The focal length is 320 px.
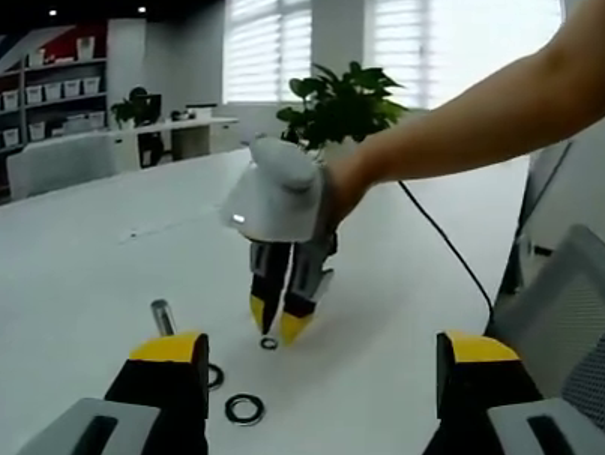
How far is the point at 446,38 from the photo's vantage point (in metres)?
2.009

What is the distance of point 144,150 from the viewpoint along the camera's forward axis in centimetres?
311.7

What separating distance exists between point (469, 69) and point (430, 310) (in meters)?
2.352

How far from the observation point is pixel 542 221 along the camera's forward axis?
1.771m

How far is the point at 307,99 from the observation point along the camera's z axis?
969 mm

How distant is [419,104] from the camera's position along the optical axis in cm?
237.6

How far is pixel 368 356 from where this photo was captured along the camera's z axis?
0.309 metres

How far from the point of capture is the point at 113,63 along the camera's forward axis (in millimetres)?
3935

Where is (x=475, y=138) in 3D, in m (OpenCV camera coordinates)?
(0.150, -0.074, 0.238)

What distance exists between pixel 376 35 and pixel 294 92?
80.57 inches

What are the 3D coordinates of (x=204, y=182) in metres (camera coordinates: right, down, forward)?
(-0.299, -0.134, 0.934)

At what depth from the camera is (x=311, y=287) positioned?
0.283 metres

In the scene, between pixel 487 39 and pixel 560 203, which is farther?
pixel 487 39

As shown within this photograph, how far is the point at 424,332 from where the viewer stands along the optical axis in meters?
0.335

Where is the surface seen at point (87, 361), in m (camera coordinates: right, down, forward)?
(-0.235, 0.152, 0.268)

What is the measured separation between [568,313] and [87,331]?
0.539 m

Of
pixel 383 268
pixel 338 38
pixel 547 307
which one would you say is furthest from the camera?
pixel 338 38

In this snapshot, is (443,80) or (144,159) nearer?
(443,80)

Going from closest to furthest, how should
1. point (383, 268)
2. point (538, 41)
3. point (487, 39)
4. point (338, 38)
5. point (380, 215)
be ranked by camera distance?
point (383, 268) < point (380, 215) < point (538, 41) < point (487, 39) < point (338, 38)

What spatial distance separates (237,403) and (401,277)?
0.295 m

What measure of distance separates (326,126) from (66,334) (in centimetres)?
86.0

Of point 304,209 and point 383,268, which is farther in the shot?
point 383,268

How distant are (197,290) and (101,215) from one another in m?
0.435
